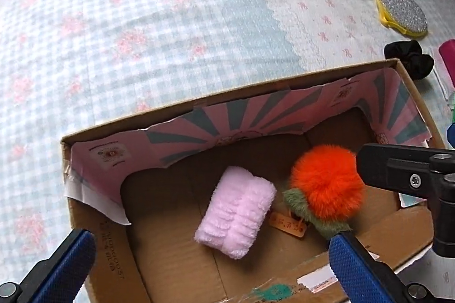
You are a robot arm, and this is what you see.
With sorted(objs, key=lambda o: o.x), would the orange pom-pom appear before or after a detection at the image's centre column? Format: JSON -> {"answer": "after"}
If someone named the wrong side of the orange pom-pom for the pink plush roll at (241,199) from the camera's view, which side would the error say: right or left? Format: JSON -> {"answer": "right"}
